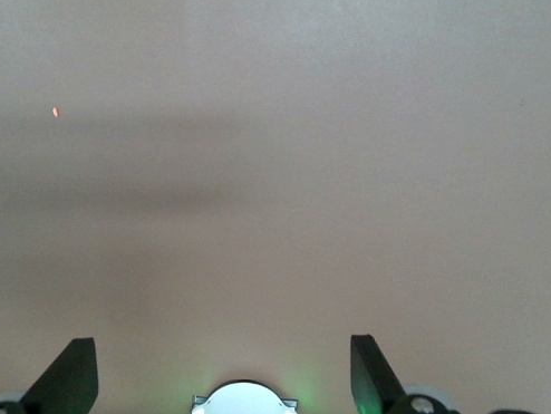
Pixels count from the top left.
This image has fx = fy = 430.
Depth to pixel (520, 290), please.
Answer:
721 millimeters.
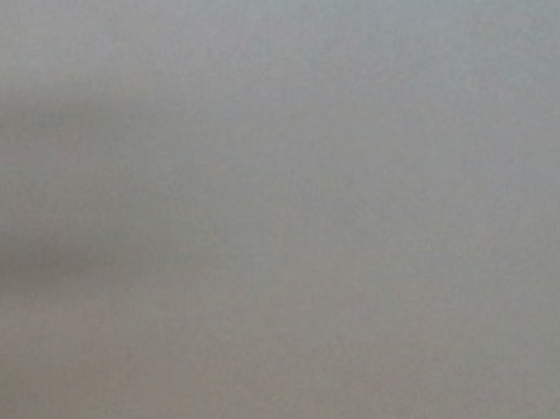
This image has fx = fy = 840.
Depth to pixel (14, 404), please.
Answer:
647 millimeters.
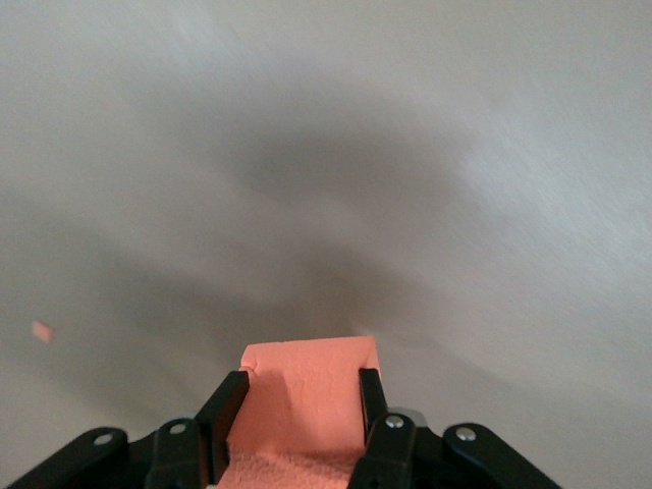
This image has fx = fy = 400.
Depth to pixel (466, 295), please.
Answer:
210 millimeters.
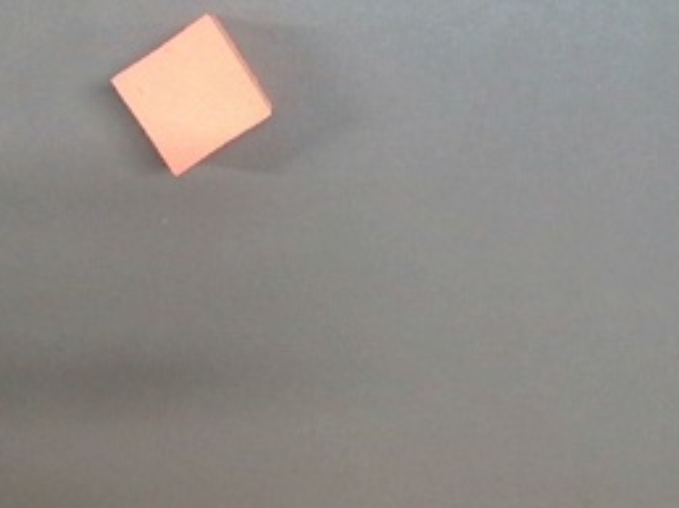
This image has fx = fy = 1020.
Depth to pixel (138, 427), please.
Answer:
630 millimeters.
